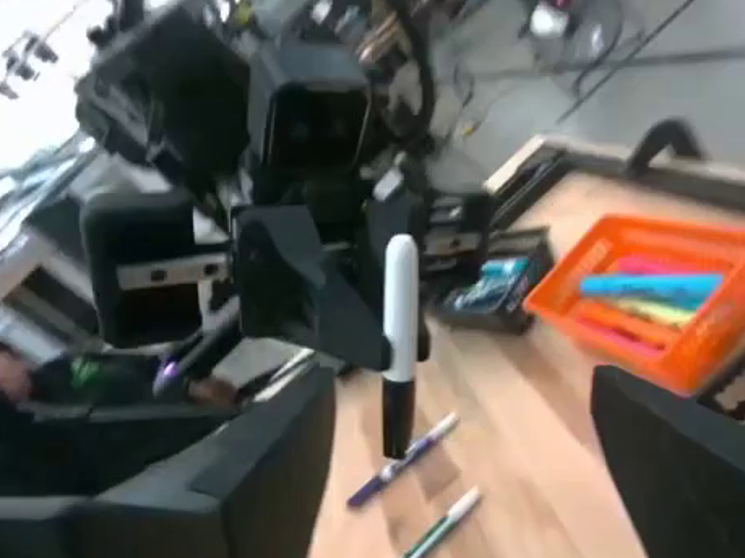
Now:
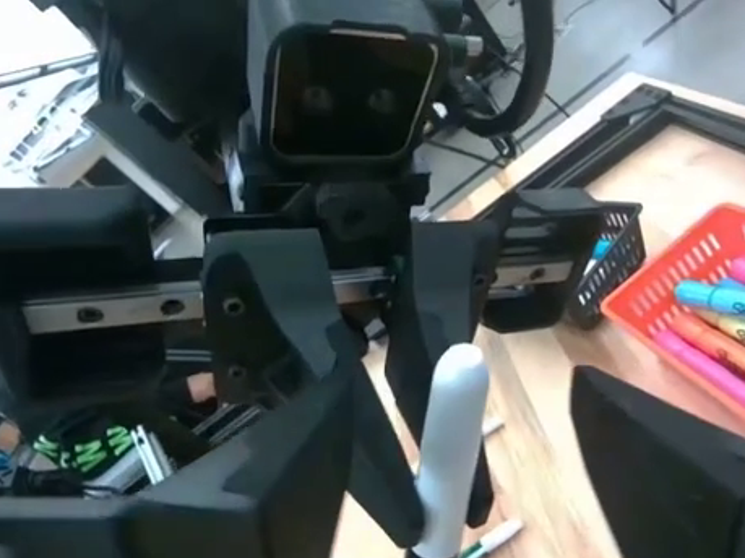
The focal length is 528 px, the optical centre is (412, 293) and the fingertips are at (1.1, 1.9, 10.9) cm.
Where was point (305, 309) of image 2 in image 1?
[304, 252]
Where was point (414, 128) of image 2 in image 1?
[360, 150]
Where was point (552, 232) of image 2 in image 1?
[462, 214]
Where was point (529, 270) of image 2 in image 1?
[449, 240]
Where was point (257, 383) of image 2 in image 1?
[269, 320]
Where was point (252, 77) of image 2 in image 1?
[252, 124]
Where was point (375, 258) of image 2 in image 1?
[343, 236]
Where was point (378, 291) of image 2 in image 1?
[347, 256]
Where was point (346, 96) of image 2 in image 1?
[316, 128]
